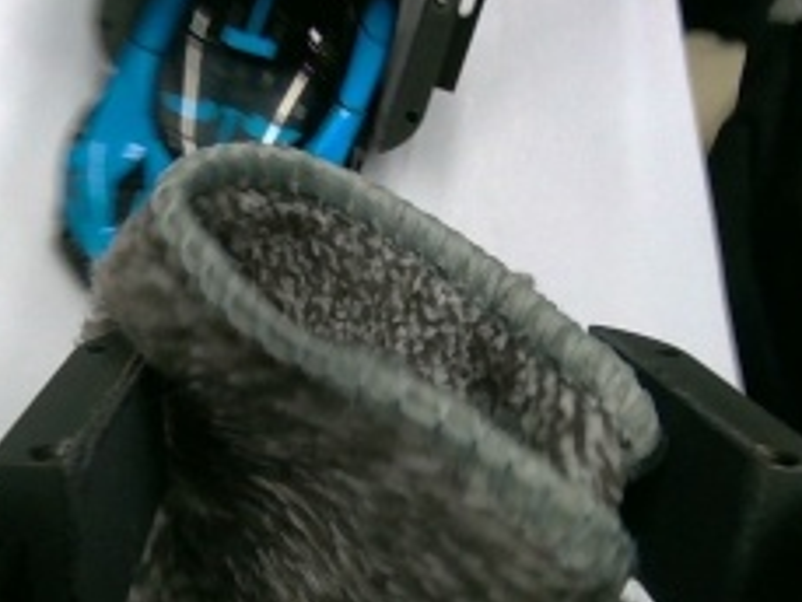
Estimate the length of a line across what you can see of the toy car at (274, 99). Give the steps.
Actual span ≈ 6.3 cm
Endpoints: (133, 26), (360, 144)
Apparent span = √((360 − 133)² + (144 − 26)²) = 256 px
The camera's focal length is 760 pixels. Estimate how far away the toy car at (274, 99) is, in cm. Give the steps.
Distance from the camera = focal length × actual span / apparent span = 760 × 6.3 / 256 = 18.7 cm
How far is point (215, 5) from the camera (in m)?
0.191
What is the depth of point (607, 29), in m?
0.235
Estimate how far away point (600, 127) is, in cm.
22.1
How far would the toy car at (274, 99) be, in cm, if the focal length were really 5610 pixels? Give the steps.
Distance from the camera = focal length × actual span / apparent span = 5610 × 6.3 / 256 = 138.1 cm
